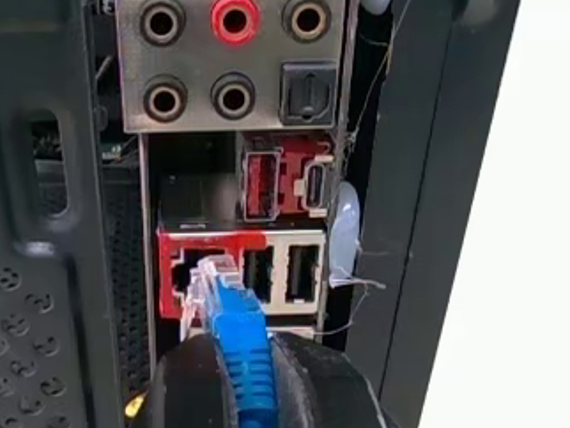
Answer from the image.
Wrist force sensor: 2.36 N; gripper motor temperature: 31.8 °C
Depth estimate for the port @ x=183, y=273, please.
0.131 m
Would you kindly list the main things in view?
There are round audio jacks, USB ports, a network port, a blue cable connector, dark gripper fingers and black casing panels.
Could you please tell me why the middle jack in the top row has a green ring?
Its ring is red, not green.
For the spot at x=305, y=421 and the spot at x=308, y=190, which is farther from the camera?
the spot at x=308, y=190
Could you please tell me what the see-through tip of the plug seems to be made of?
Clear plastic
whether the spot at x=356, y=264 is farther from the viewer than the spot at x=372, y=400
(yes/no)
yes
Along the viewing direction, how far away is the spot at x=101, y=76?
0.113 m
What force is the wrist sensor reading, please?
2.36 N
